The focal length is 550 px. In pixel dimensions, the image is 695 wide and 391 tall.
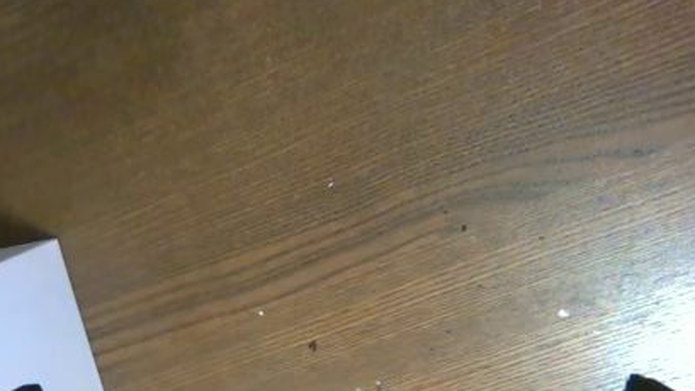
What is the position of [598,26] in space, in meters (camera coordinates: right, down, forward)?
(0.112, -0.075, 0.254)

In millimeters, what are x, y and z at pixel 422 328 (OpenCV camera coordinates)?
(38, 68, 280)

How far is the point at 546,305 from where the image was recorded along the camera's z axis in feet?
0.903

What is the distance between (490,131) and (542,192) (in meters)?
0.039

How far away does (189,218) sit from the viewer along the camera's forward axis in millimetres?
277

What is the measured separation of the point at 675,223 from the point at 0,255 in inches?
12.68

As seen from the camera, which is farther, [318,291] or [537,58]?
[318,291]

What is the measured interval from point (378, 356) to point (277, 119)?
13.0 cm

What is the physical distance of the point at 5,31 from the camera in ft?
0.874

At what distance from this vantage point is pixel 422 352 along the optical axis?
0.926 feet

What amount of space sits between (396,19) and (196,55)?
3.80 inches

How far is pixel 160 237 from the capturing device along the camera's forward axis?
0.915 ft

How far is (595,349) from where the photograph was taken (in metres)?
0.278

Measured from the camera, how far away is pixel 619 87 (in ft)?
0.846

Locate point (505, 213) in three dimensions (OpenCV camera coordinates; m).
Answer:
(0.075, 0.009, 0.269)

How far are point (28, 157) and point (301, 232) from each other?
14.7 centimetres

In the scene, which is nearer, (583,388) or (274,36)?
(274,36)

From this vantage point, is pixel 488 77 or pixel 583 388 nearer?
pixel 488 77

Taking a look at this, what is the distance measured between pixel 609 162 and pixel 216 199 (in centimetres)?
18.8

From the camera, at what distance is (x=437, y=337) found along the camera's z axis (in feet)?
0.921

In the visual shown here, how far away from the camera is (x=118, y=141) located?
272mm
